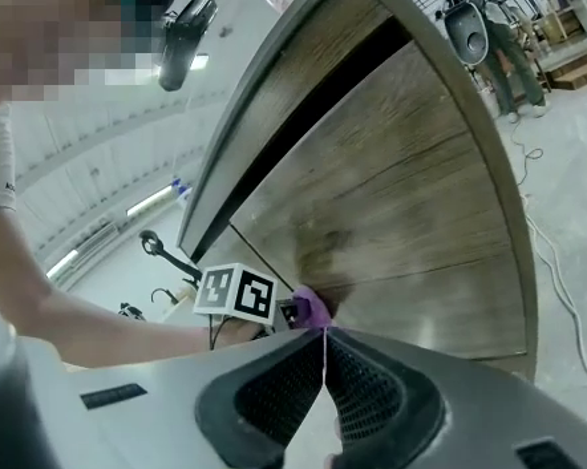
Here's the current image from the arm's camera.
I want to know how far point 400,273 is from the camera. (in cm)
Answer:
22.2 cm
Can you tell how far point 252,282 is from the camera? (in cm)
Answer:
24.5 cm
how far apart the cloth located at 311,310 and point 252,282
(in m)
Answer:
0.146 m
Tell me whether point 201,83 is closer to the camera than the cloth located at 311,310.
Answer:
No
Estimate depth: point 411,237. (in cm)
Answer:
18.6 cm
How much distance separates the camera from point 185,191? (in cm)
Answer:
64.0 cm
